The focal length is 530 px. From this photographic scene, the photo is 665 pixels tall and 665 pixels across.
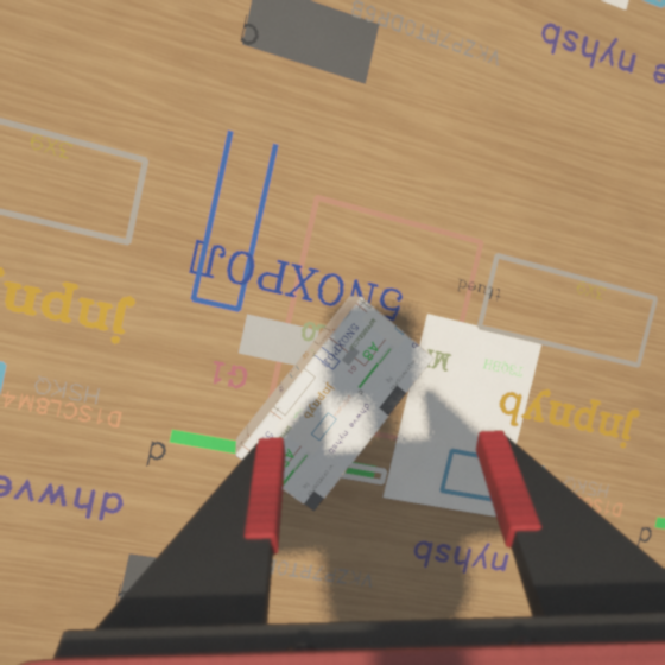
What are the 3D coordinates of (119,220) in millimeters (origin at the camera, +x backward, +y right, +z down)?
(-253, -103, -54)

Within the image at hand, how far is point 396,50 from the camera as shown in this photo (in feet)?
0.882

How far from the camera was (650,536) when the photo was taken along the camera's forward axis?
32.0 centimetres

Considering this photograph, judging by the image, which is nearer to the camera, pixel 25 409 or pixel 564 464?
pixel 25 409

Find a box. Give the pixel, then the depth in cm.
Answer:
(336, 398), 24.9 cm

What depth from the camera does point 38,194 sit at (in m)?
0.246

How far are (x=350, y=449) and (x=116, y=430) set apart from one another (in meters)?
0.117

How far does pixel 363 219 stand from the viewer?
10.77 inches

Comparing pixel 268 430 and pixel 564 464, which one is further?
pixel 564 464

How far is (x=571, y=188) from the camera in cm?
29.2

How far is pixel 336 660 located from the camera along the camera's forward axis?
0.076 m

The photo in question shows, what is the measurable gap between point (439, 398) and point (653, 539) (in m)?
0.167

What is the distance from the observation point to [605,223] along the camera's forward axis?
29.7 cm

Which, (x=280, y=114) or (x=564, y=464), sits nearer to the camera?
(x=280, y=114)

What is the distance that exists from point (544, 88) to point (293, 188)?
14.8 cm

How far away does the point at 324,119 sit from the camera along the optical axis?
0.872 feet

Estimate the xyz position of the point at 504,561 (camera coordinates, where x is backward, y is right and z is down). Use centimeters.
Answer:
(-30.4, 9.9, 13.2)

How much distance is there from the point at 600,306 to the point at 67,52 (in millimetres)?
305
